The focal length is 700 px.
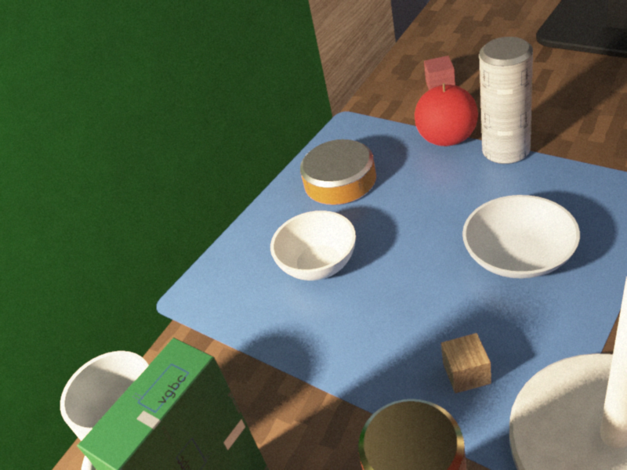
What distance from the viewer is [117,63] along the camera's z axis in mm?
1019

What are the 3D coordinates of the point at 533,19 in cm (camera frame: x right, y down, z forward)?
(31.5, -30.9, 100.0)

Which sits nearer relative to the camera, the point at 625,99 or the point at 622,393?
the point at 622,393

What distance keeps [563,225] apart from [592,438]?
226 mm

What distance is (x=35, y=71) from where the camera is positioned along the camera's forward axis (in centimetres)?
90.3

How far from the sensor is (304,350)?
0.653 metres

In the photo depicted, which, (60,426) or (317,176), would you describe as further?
(60,426)

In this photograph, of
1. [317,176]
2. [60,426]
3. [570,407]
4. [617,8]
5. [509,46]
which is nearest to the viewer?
[570,407]

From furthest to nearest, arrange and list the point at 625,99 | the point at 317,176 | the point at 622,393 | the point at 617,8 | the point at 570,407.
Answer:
the point at 617,8 > the point at 625,99 > the point at 317,176 > the point at 570,407 > the point at 622,393

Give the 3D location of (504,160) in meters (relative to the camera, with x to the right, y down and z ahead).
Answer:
(0.213, -0.083, 0.780)

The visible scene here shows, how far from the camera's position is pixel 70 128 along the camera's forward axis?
97.2cm

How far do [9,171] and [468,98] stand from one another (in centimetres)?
58.4

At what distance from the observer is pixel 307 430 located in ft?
1.945

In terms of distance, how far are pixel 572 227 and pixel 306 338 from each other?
0.275 m

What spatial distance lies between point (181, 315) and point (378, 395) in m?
0.230

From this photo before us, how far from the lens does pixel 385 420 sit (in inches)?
17.64

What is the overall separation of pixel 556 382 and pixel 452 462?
0.604 feet

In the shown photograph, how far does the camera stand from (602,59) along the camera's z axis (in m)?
0.898

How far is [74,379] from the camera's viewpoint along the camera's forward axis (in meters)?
0.549

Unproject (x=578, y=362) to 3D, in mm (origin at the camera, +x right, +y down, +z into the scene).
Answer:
(218, 105, 573)

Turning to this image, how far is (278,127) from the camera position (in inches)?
56.19

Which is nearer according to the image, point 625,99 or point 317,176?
point 317,176

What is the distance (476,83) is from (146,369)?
631 mm
